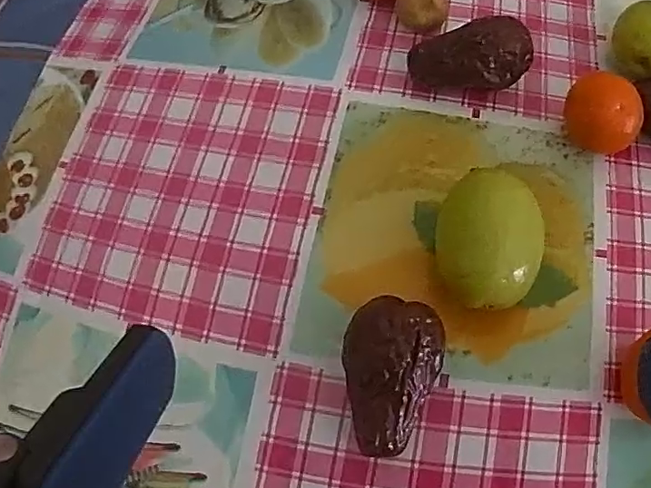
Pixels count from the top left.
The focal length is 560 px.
**Question:** Which way along the image's horizontal axis does the green fruit at 490,223 need to go to meet the dark avocado? Choose left or right.
1. right
2. left
**Answer:** 2. left

**Question:** in the photo, does the dark avocado have to go down or up to get to the green fruit at 490,223?
1. down
2. up
**Answer:** 2. up

**Question:** Is the green fruit at 490,223 less than 1.8cm wide?
1. No
2. Yes
**Answer:** 1. No

